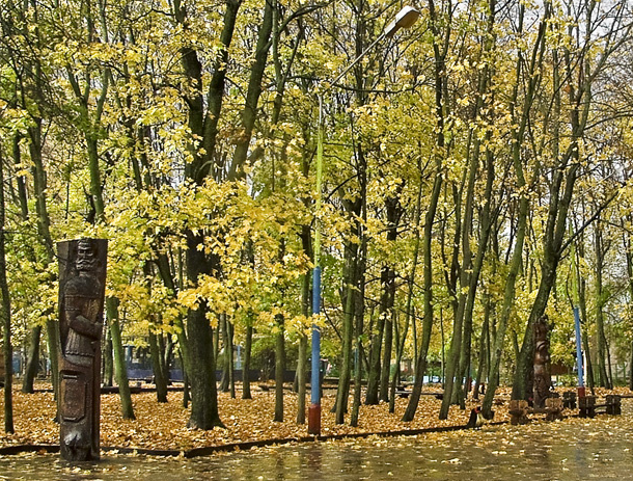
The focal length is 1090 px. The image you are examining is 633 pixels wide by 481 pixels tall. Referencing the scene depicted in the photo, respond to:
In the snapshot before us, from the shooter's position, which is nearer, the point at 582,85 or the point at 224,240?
the point at 224,240

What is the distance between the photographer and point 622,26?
92.7 ft

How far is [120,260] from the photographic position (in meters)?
20.2

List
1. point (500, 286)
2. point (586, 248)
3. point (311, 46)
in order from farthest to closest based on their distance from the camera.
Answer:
point (586, 248) > point (500, 286) > point (311, 46)

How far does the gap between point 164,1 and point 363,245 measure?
760cm

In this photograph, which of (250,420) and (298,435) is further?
(250,420)

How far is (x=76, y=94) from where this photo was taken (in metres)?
24.1

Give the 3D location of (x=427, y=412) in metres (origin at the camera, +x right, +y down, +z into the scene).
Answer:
(3.05, 4.72, 30.14)

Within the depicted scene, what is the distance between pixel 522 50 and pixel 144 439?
1327 centimetres

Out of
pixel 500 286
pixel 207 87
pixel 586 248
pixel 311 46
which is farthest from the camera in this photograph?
pixel 586 248

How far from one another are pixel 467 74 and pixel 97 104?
28.4 ft

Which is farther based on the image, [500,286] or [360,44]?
[500,286]

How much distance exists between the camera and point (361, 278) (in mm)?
26372

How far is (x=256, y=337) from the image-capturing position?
4825 centimetres

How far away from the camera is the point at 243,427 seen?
75.6 feet

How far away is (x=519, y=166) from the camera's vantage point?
26.9 m

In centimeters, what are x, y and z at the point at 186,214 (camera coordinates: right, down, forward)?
(-214, -44, 1837)

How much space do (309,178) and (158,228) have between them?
6.27 metres

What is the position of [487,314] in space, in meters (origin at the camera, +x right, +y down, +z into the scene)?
(4.84, 2.09, 30.79)

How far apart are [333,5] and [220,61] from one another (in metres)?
7.25

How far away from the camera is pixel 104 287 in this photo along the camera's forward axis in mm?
16534

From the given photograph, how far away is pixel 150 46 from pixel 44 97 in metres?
3.55

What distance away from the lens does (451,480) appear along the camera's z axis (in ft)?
47.4
